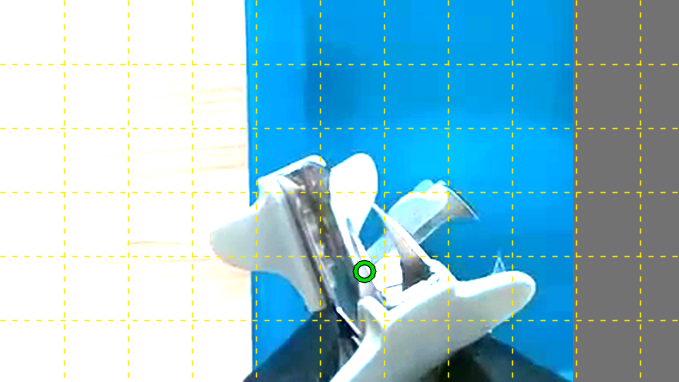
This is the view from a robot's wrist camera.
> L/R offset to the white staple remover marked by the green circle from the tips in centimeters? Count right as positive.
-0.6
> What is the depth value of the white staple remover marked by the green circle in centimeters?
9.9
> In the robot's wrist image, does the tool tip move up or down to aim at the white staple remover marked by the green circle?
up
